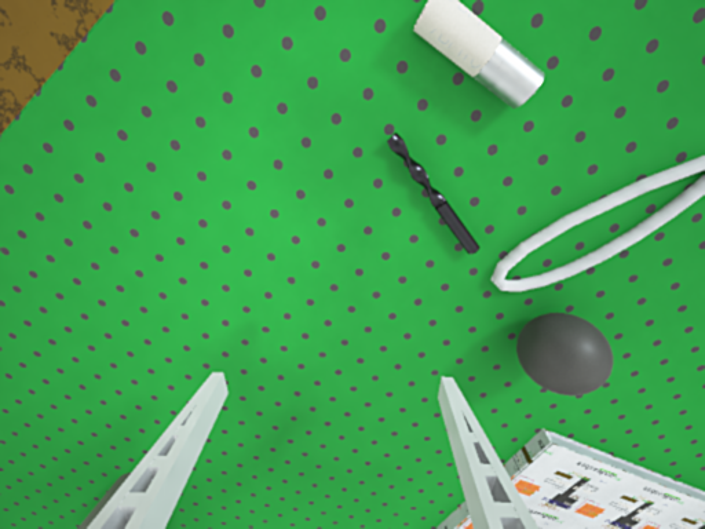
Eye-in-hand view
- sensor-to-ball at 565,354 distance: 136 mm
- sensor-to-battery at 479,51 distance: 108 mm
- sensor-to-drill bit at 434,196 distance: 138 mm
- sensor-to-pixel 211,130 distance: 134 mm
